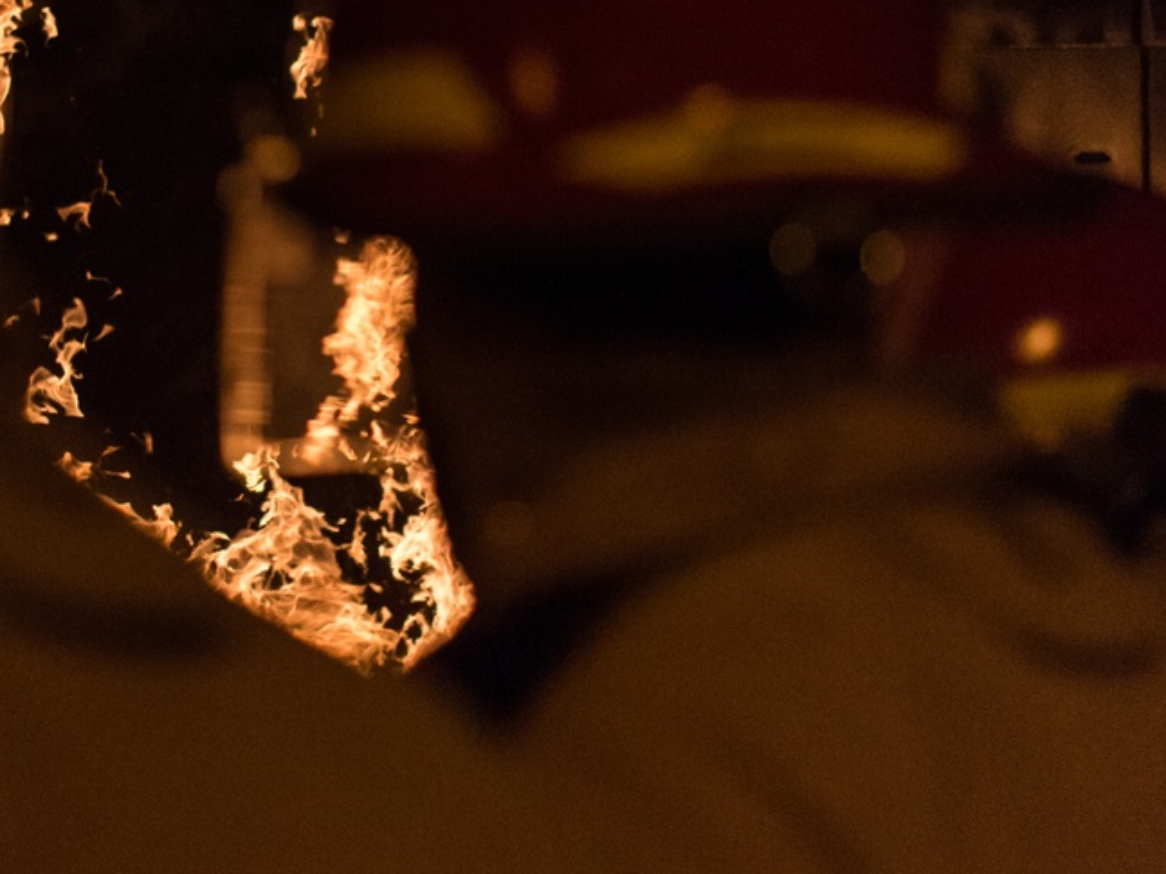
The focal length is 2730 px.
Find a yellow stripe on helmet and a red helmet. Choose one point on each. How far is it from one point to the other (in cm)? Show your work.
Yellow stripe on helmet: at (759, 145), depth ≈ 102.0 cm
Red helmet: at (633, 13), depth ≈ 103.8 cm
Offset across the image ≈ 6.7 cm
Depth offset = 103.8 - 102.0 = 1.8 cm
Straight-line distance = √(offset across the image² + depth offset²) = √(6.7² + 1.8²) = 6.9 cm
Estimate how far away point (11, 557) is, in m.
0.770
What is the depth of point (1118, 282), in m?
1.269
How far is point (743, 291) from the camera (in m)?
1.010
